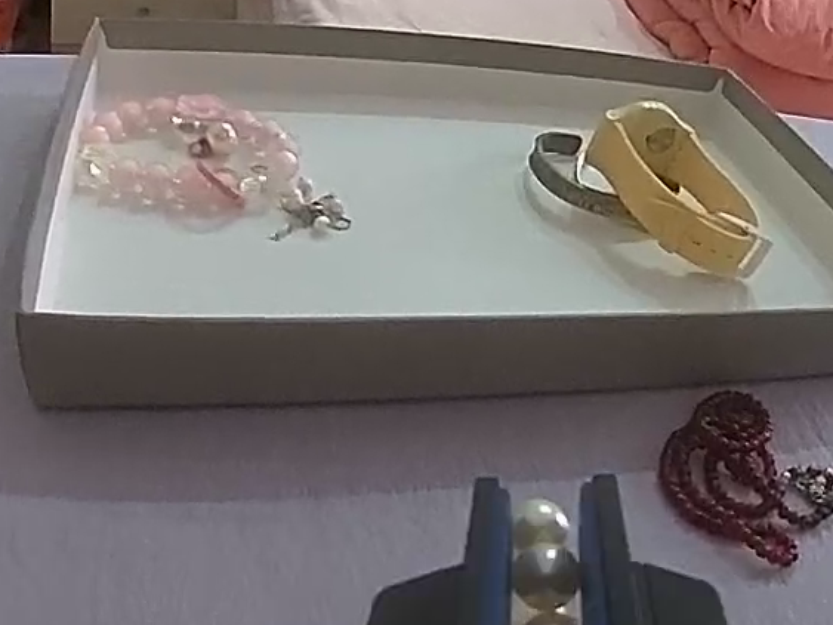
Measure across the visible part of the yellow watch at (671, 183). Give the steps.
Actual span ≈ 8.8 cm
Edge pixels: (609, 112), (749, 273)
Apparent span = √((749 − 609)² + (273 − 112)²) = 213 px
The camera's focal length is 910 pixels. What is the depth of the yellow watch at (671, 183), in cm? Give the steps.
Depth = focal length × actual span / apparent span = 910 × 8.8 / 213 = 37.6 cm
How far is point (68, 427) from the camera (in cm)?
22.5
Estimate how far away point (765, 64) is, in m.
1.282
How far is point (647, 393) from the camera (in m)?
0.298
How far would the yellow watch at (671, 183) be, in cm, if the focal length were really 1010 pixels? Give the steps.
Depth = focal length × actual span / apparent span = 1010 × 8.8 / 213 = 41.7 cm
